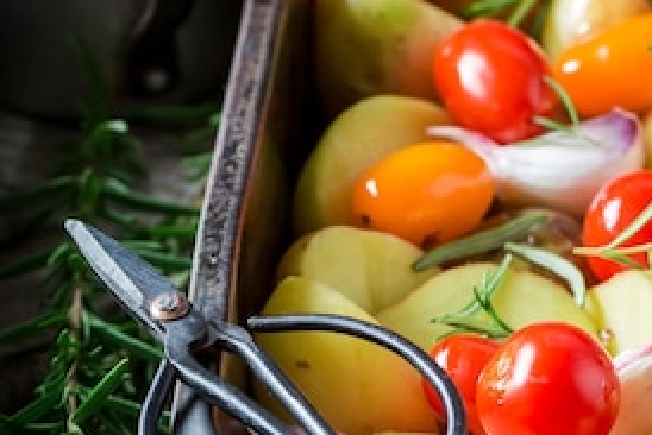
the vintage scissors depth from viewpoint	536 millimeters
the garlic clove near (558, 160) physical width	18 millimeters
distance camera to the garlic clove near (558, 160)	644 millimeters
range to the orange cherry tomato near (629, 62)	666 millimeters
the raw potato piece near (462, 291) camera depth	618 millimeters
